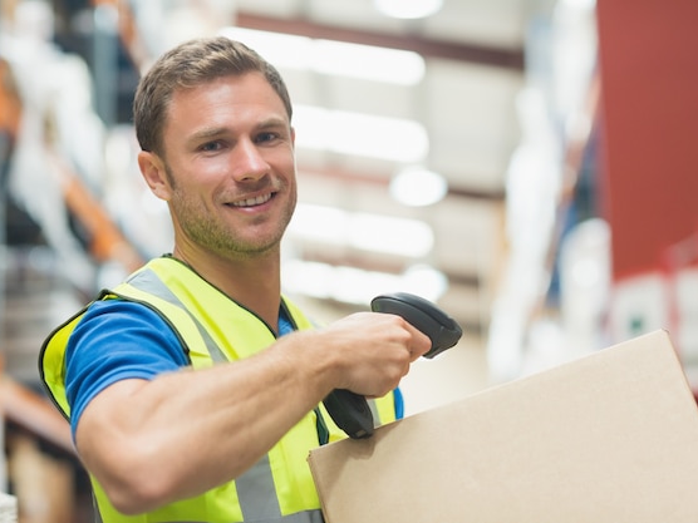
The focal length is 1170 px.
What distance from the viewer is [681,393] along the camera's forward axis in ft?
4.33

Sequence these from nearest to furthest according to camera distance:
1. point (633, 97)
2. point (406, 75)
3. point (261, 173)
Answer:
point (261, 173), point (633, 97), point (406, 75)

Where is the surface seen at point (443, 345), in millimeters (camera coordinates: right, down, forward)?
(124, 110, 1530)

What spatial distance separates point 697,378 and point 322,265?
14626 mm

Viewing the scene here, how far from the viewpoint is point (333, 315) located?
2197 centimetres

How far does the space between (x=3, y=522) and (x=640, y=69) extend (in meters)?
5.65

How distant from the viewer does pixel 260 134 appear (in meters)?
1.69

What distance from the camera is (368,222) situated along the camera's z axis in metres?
17.7

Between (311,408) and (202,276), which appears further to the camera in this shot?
(202,276)

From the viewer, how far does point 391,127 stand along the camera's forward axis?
14164mm

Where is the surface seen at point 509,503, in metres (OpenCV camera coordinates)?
(0.18, 0.28, 1.34)

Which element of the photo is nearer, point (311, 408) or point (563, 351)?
point (311, 408)

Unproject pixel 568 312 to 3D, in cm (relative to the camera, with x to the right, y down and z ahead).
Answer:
(161, 38, 860)

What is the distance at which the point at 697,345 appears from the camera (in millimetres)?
5686

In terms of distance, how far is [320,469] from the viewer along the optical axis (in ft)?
4.61

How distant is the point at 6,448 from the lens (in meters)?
5.63

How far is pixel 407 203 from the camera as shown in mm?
15968

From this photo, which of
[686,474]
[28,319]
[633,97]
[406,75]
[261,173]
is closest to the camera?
[686,474]

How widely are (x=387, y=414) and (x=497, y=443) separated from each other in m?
0.47

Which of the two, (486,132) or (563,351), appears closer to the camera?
(563,351)

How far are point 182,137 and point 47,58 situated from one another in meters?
3.83

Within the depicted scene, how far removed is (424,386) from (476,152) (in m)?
6.22

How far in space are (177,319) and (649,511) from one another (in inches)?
24.4
